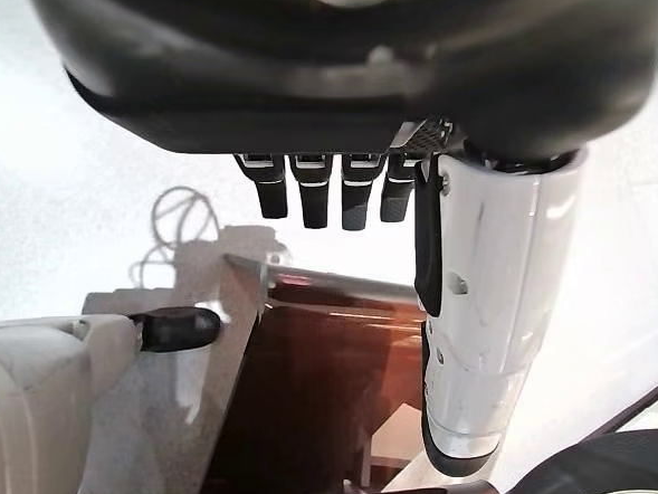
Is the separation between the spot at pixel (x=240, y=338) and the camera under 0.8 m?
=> Yes
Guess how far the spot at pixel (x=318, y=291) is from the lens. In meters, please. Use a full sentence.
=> The camera sees the spot at pixel (x=318, y=291) at a depth of 0.250 m.
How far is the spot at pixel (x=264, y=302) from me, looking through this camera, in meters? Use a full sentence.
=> Relative to the camera, the spot at pixel (x=264, y=302) sits at a depth of 0.236 m.
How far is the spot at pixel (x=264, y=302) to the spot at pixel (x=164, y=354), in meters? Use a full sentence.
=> The direct distance between the spot at pixel (x=264, y=302) and the spot at pixel (x=164, y=354) works out to 0.390 m.
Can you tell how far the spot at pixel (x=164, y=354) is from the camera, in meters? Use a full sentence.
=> In camera coordinates, the spot at pixel (x=164, y=354) has a depth of 0.545 m.
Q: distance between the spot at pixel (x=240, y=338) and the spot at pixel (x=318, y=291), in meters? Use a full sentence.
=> The distance separating the spot at pixel (x=240, y=338) and the spot at pixel (x=318, y=291) is roughly 0.380 m.
